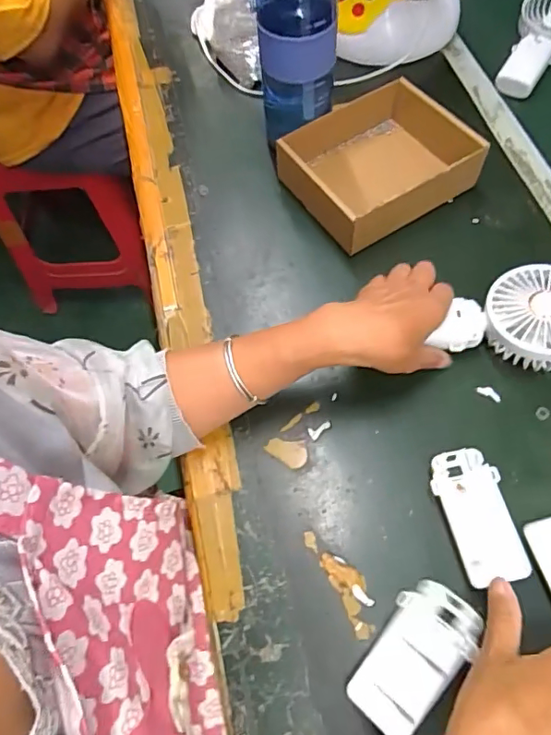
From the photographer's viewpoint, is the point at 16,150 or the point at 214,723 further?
the point at 16,150

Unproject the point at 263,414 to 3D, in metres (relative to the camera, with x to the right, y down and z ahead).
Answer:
(-0.010, 0.040, 0.453)

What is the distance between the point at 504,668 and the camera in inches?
11.83

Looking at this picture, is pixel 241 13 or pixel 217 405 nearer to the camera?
pixel 217 405

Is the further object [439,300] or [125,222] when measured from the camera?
[125,222]

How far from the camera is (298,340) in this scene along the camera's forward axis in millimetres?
380

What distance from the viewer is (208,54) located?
654 millimetres

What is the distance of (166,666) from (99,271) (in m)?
1.05

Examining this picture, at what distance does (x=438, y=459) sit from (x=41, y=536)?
0.28 meters

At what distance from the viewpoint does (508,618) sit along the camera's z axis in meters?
0.33

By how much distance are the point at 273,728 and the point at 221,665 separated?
51mm

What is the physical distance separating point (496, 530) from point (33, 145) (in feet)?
2.83

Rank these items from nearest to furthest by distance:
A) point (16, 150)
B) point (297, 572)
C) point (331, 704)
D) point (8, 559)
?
1. point (8, 559)
2. point (331, 704)
3. point (297, 572)
4. point (16, 150)

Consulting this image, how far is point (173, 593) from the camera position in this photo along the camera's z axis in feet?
1.12

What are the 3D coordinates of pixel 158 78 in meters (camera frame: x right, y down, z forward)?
(-0.149, -0.369, 0.645)

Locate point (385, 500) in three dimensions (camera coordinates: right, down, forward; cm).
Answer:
(8.5, 10.3, 41.1)

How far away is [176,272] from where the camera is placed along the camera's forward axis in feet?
1.68

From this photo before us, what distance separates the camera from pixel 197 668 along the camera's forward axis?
0.40 metres

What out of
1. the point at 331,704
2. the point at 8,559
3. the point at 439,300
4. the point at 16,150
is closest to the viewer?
the point at 8,559

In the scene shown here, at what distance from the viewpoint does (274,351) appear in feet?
1.26

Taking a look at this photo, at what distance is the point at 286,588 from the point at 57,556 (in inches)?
7.24

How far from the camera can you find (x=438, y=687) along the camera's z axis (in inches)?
13.42

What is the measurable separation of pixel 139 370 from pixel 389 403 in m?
0.21
